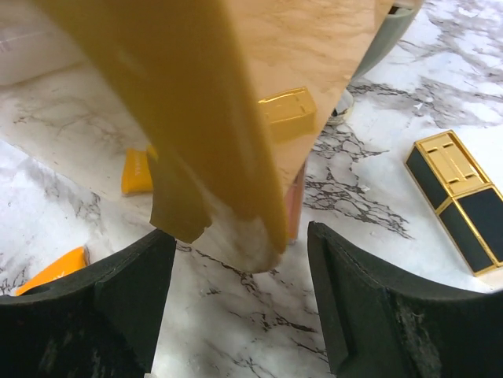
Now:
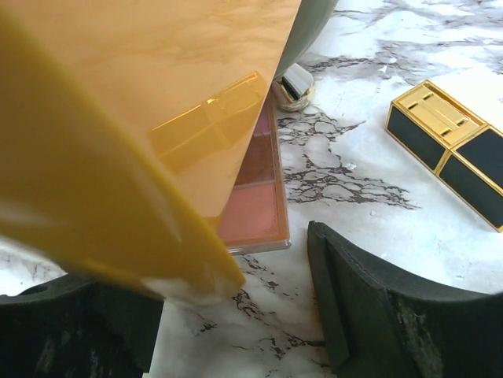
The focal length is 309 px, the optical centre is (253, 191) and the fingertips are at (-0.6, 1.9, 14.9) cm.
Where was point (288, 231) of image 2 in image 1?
[297, 232]
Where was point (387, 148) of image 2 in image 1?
[401, 180]
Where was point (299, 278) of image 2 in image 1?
[297, 271]
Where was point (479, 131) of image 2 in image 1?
[482, 187]
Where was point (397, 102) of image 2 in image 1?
[419, 144]
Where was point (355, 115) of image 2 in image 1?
[381, 143]
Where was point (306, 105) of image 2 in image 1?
[340, 122]
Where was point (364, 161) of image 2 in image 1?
[377, 186]
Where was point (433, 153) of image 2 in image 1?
[437, 196]
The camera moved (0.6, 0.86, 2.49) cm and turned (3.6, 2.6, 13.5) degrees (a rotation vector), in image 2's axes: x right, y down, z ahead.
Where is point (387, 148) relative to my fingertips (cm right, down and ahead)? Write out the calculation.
Match in image 1: (401, 180)
Lens distortion: small
Corrected for the turn = (401, 180) rotated by (-3.6, -2.6, -13.5) degrees = (380, 167)
Parallax in y = 167 - 148 = 19 px
Pixels from centre = 167 - 191 = -24 px
Depth = (focal length * move down - pixels from centre * move ahead) / parallax = (309 * 0.86 - (-24) * 2.49) / 19 = (265.74 - (-59.76)) / 19 = 325.5 / 19 = 17.1 cm
Right of the camera = (x - centre x) * depth / focal length = (387 - 253) * 17.1 / 309 = 7.4 cm
Down from the camera = (y - centre y) * depth / focal length = (148 - 191) * 17.1 / 309 = -2.4 cm
Offset = (right, down, depth) - fingertips = (7.4, -2.4, 17.1) - (-0.6, 1.9, 14.9) = (8.0, -4.3, 2.2) cm
If I closed now, would that point be between the fingertips? no
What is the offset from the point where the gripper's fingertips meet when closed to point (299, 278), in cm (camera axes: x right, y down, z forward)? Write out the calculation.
Match in image 1: (297, 271)
Lens distortion: small
Corrected for the turn = (297, 271) rotated by (-3.6, -2.6, -13.5) degrees = (303, 280)
Parallax in x = 303 - 299 = 4 px, too small to triangulate
Depth by eye ~ 14.5 cm
Right of the camera = (x - centre x) * depth / focal length = (299 - 253) * 14.5 / 309 = 2.2 cm
Down from the camera = (y - centre y) * depth / focal length = (278 - 191) * 14.5 / 309 = 4.1 cm
Offset = (right, down, depth) - fingertips = (2.2, 4.1, 14.5) - (-0.6, 1.9, 14.9) = (2.8, 2.2, -0.4) cm
If I closed now, would that point be between the fingertips? maybe
